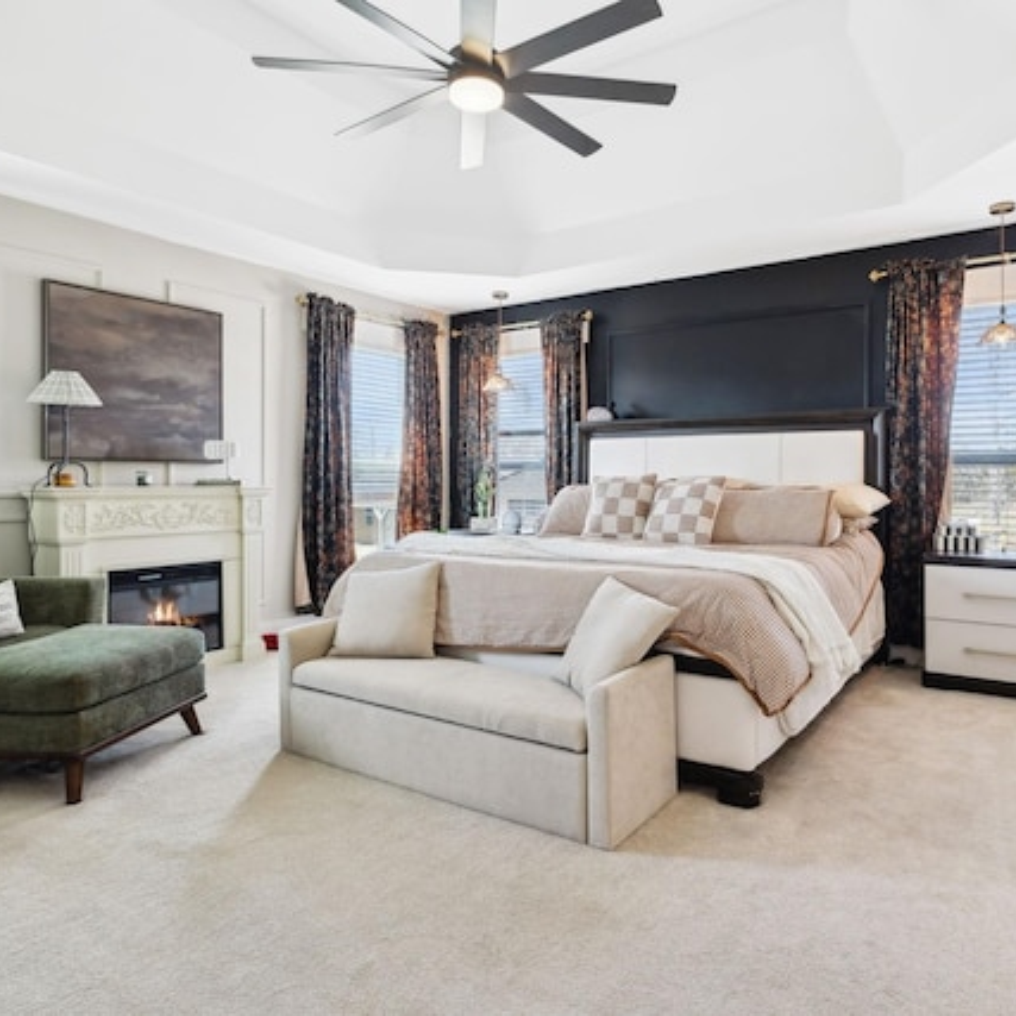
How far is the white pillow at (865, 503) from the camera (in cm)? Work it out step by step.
Edge pixels: (832, 503), (890, 499)
Real size ~ 33.3 cm
Apparent size = sqrt((890 - 832)**2 + (503 - 499)**2) = 58 px
Focal length ~ 750 px
Depth = focal length * real size / apparent size = 750 * 33.3 / 58 = 430.6 cm
